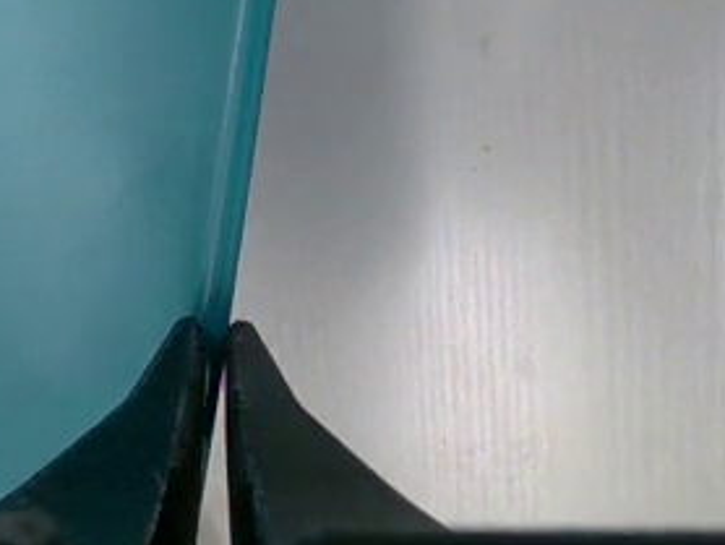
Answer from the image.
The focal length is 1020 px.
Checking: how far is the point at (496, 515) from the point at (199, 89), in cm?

Roughly 21.3cm.

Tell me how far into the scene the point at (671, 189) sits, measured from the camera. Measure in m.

Roughly 0.288m.

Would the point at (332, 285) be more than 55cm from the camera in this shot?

No.

